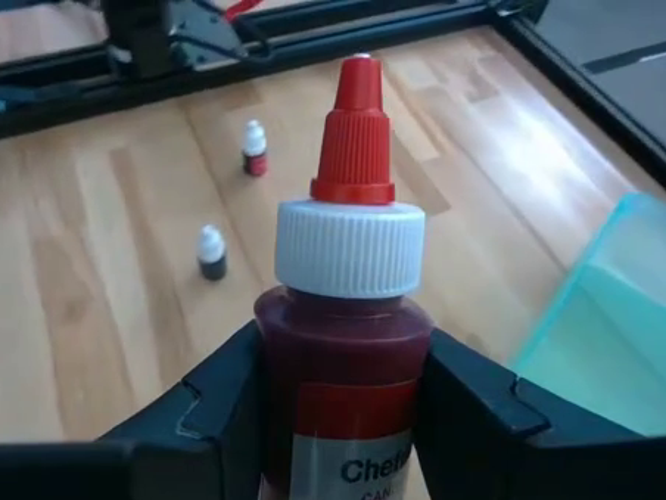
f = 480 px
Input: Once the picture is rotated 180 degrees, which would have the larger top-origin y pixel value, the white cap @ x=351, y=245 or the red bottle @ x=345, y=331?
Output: the white cap
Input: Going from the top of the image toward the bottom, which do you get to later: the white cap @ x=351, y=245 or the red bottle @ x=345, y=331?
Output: the red bottle
